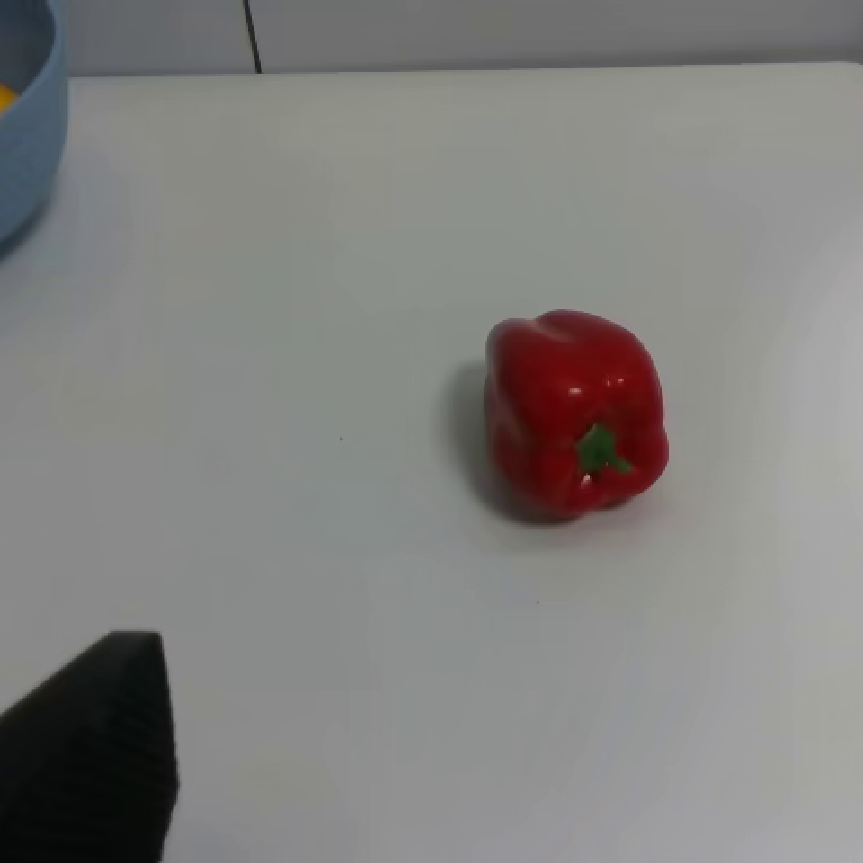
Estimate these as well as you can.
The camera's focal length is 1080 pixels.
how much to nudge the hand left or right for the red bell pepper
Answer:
About 2.5 centimetres right.
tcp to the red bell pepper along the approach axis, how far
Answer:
30.4 centimetres forward.
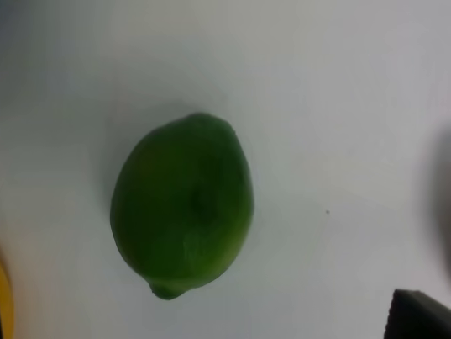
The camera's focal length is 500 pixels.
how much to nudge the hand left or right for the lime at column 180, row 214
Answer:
About 0.4 centimetres left.
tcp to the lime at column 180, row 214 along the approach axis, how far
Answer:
8.8 centimetres forward.
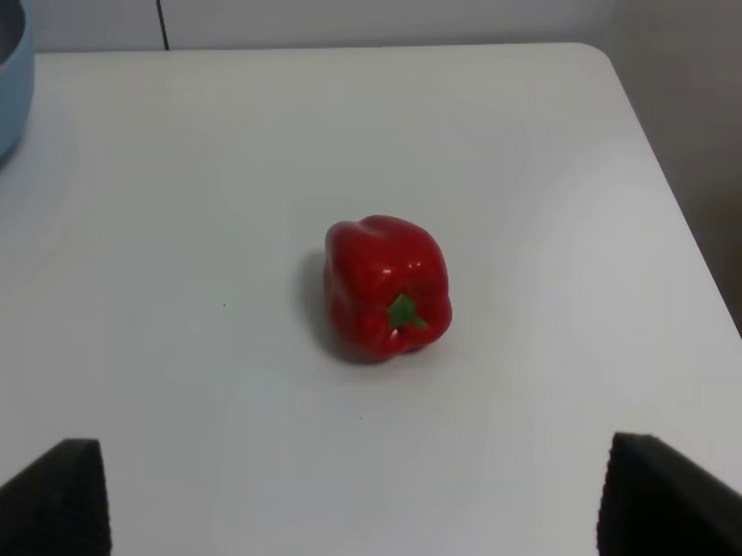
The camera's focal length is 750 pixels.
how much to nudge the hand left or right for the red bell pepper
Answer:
About 2.5 centimetres right.
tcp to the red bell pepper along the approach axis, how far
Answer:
30.4 centimetres forward.
